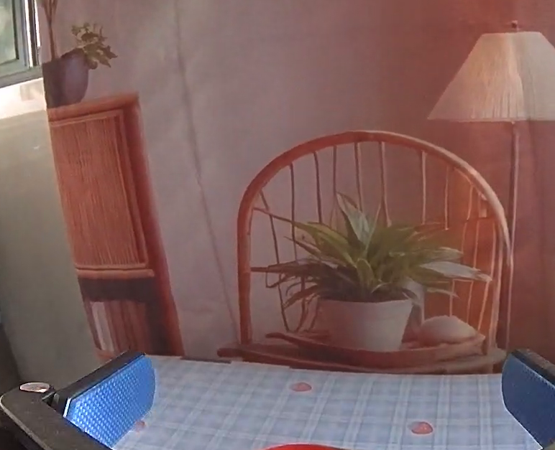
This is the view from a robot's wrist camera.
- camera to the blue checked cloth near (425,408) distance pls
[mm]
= 624
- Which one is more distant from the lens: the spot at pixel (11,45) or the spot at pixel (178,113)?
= spot at pixel (11,45)
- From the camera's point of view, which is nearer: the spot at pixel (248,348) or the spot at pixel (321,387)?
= spot at pixel (321,387)
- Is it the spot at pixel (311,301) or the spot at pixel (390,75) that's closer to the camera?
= spot at pixel (390,75)
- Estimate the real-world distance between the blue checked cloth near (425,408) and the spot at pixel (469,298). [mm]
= 214
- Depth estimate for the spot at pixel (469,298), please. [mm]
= 768
